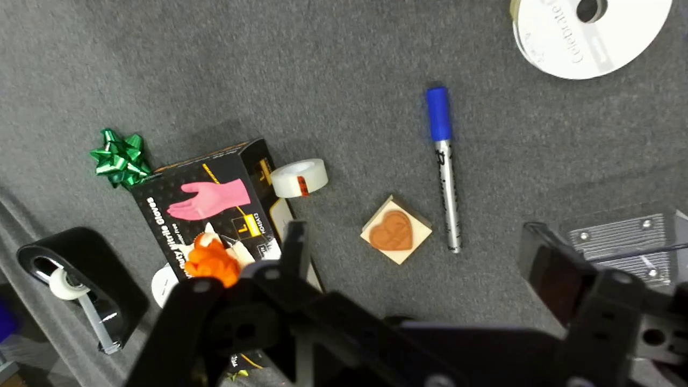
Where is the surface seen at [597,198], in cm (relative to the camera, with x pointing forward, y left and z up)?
(36.1, -23.1, -0.3)

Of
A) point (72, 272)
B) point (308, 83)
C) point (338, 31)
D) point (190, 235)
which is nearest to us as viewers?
point (338, 31)

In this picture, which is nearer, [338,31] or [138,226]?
[338,31]

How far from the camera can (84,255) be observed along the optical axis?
475mm

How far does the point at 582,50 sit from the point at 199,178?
13.38 inches

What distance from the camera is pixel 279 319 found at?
0.107 meters

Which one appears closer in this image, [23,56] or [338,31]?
[338,31]

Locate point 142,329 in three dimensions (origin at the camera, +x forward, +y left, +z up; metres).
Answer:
(0.551, 0.282, -0.188)

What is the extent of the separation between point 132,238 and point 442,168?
388 mm

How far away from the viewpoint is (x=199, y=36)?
0.377 meters

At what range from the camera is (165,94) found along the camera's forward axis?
1.336 ft

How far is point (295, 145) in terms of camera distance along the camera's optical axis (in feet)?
1.314

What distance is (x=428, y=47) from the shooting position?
34.0cm

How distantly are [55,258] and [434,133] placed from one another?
0.442 metres

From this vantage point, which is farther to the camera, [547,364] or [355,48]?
[355,48]

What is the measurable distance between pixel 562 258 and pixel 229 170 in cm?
29.6

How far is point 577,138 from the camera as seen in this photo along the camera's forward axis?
0.345 metres

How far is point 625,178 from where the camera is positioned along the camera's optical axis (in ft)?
1.146

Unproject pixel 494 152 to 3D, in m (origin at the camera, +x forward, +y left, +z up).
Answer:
(0.363, -0.138, 0.040)

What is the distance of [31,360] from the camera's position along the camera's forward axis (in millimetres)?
1995

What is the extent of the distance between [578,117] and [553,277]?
25.8 cm

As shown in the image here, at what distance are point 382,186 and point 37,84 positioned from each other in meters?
0.394

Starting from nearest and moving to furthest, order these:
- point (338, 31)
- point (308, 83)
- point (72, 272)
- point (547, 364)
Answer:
point (547, 364)
point (338, 31)
point (308, 83)
point (72, 272)
